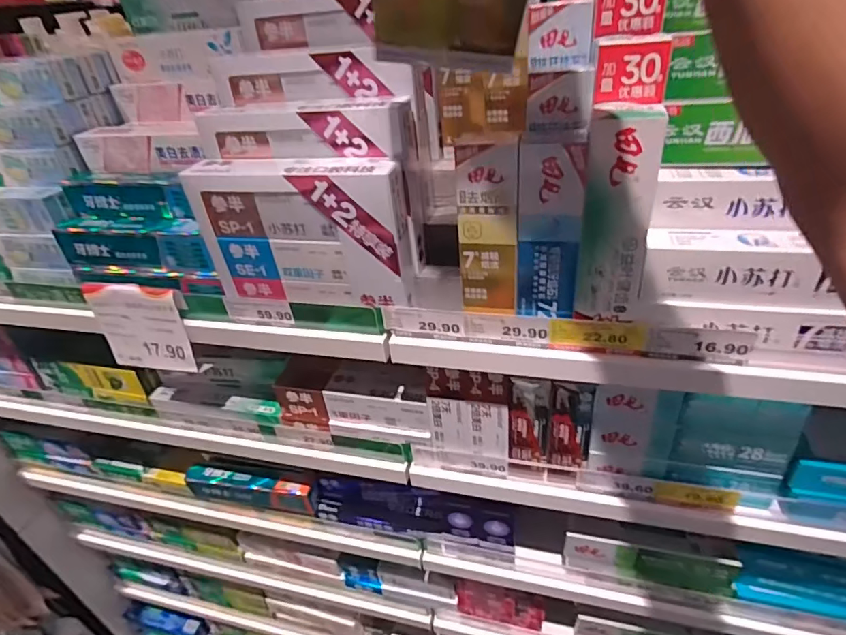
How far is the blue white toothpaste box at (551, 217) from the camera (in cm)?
46.4
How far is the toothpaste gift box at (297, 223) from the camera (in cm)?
53.2
